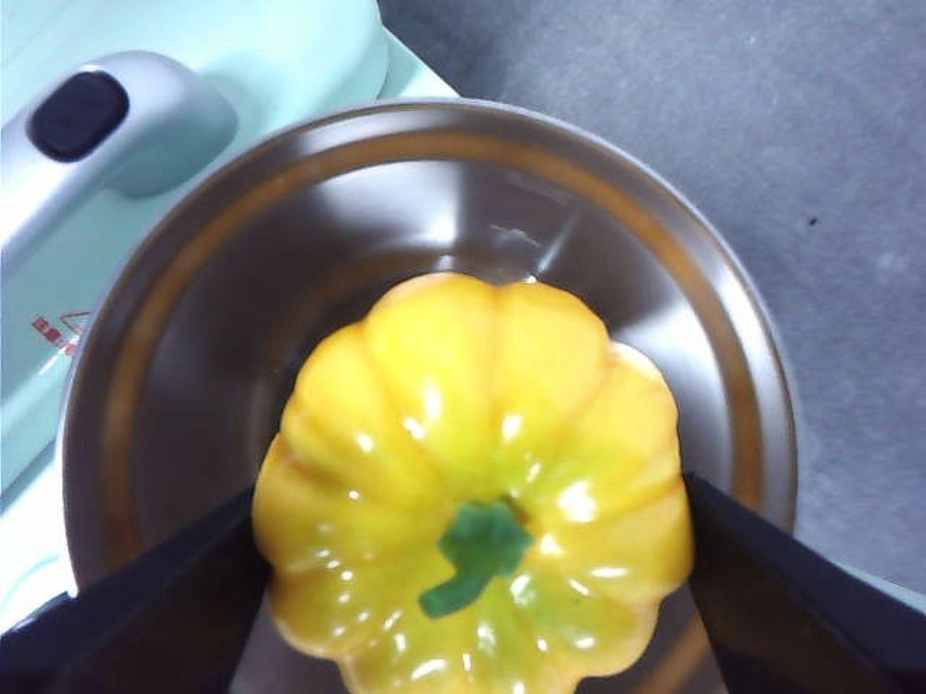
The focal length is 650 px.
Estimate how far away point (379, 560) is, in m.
0.104
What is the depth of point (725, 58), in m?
0.296
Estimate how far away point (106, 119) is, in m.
0.149
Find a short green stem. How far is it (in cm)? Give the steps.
Pixel: (483, 542)
Endpoints: (436, 618), (508, 507)
Apparent size = sqrt((508 - 436)^2 + (618 - 507)^2) = 132 px
True size: about 2.1 cm
Depth = focal length * true size / apparent size = 650 * 2.1 / 132 = 10.3 cm
